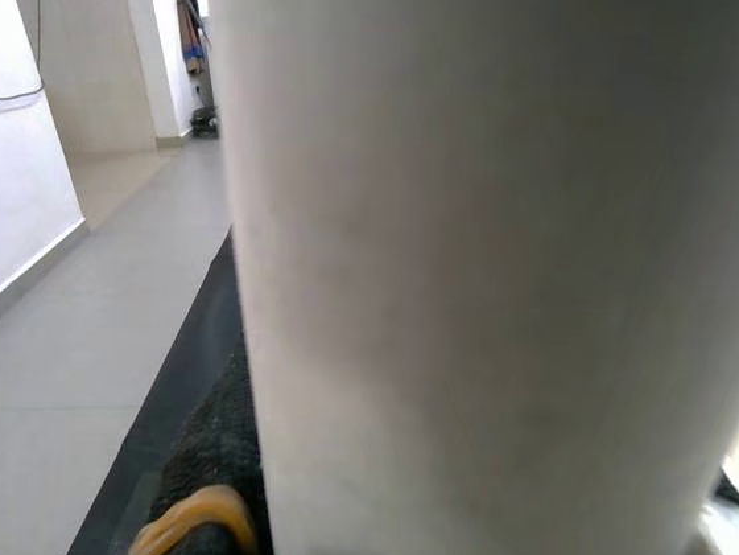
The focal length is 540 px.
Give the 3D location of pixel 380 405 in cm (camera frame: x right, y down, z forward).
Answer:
(0.1, 1.3, 5.7)

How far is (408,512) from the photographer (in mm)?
62

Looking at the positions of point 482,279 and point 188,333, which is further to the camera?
point 188,333

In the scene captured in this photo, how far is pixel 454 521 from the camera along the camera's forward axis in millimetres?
62

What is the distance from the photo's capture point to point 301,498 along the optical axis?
6.7 cm

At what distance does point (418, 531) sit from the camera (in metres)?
0.06

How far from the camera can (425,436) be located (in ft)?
0.19

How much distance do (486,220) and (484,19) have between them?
0.02 metres

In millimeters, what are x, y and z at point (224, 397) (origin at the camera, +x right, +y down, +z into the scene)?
(-21, 17, 77)

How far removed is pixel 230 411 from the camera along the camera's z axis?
0.249 ft

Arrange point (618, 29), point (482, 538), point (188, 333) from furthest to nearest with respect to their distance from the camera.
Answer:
1. point (188, 333)
2. point (482, 538)
3. point (618, 29)

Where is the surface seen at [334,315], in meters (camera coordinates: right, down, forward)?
(-0.004, 0.004, 0.055)

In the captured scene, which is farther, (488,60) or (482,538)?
(482,538)

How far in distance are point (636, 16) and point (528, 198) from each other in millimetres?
15

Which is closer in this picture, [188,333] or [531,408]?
[531,408]

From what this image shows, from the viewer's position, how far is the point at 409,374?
0.06 meters

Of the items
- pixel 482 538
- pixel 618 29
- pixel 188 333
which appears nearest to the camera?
pixel 618 29

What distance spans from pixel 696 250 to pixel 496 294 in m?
0.02

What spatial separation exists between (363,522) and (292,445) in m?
0.01

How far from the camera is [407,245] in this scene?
5.0 centimetres

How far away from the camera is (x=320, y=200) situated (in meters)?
0.05
